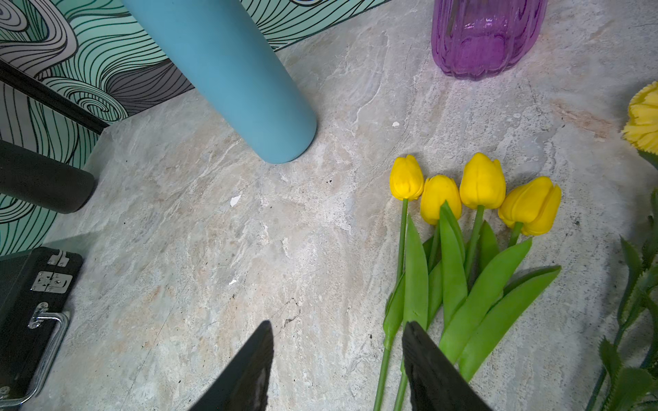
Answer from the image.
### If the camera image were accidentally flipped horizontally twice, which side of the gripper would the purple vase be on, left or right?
right

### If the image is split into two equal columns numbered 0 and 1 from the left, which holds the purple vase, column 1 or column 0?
column 1

